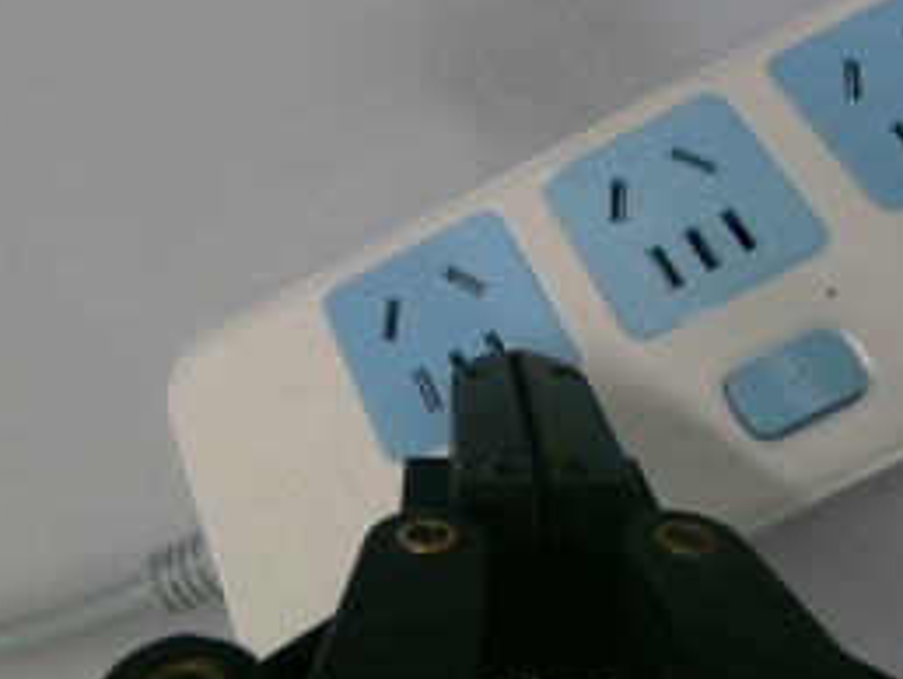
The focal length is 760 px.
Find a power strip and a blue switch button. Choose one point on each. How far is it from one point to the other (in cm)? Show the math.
Power strip: pixel (838, 250), depth ≈ 11.4 cm
Blue switch button: pixel (796, 383), depth ≈ 10.8 cm
Offset across the image ≈ 2.2 cm
Depth offset = 11.4 - 10.8 = 0.6 cm
Distance = √(offset across the image² + depth offset²) = √(2.2² + 0.6²) = 2.3 cm
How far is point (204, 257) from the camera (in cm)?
17.7
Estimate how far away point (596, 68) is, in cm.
16.7
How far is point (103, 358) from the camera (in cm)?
17.6
